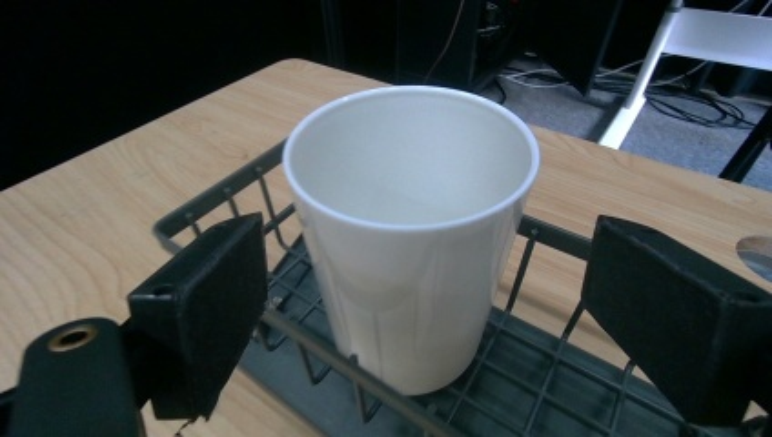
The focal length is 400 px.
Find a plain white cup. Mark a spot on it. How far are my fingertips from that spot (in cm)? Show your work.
Where the fingertips would meet: pixel (416, 241), depth ≈ 11.2 cm
Plain white cup: pixel (410, 159), depth ≈ 15.3 cm
Ahead = object depth - fingertip depth = 15.3 - 11.2 = 4.1 cm
Right of the fingertips ≈ 0.1 cm
Down from the fingertips ≈ -2.9 cm
Straight-line distance = √(ahead² + right² + down²) = √(4.1² + 0.1² + (-2.9)²) = 5.0 cm
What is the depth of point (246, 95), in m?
0.47
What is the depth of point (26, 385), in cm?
4.9
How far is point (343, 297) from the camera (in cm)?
12.1
